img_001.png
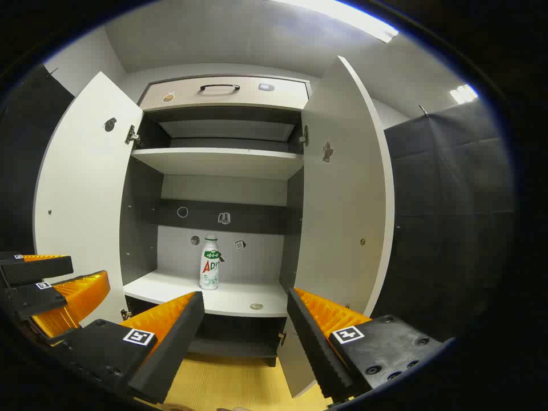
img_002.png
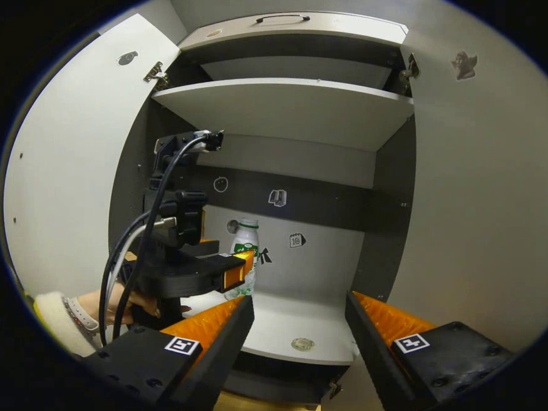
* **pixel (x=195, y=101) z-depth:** 325 millimeters
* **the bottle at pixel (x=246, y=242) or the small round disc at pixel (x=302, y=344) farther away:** The bottle
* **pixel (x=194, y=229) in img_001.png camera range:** 593 millimeters
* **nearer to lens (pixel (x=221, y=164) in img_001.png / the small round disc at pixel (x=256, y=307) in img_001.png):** The small round disc at pixel (x=256, y=307) in img_001.png
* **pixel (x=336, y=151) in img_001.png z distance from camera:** 279 millimeters
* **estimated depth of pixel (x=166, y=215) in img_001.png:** 578 millimeters
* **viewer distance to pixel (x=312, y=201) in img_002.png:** 447 millimeters
